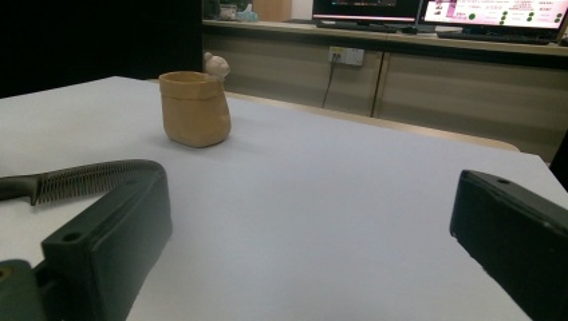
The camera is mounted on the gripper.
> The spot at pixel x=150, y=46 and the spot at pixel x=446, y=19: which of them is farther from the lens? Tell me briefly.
The farther one is the spot at pixel x=446, y=19.
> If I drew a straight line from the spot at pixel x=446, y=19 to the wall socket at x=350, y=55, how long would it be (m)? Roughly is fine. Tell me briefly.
They're about 0.5 m apart.
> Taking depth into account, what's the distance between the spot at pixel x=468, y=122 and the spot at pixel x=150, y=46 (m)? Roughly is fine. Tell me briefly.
Roughly 1.4 m.
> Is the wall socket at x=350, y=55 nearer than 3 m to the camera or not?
Yes.
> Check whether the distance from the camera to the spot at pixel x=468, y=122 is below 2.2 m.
Yes.
